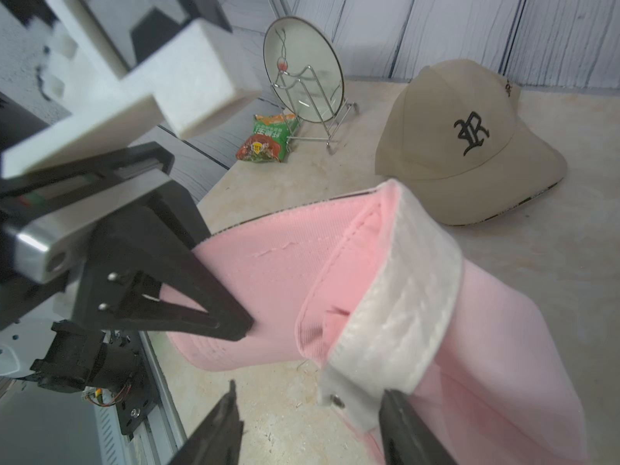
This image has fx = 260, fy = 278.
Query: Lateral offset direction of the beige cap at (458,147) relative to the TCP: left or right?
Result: right
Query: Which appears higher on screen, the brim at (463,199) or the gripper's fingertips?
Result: the brim at (463,199)
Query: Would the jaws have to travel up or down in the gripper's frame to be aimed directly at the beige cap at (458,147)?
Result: up
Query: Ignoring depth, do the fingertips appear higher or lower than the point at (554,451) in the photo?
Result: higher
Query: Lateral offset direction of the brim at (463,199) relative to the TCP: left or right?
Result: right
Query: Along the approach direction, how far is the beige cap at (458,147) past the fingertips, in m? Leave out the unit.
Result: 0.289
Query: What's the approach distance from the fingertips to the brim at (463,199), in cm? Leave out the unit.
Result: 27.5
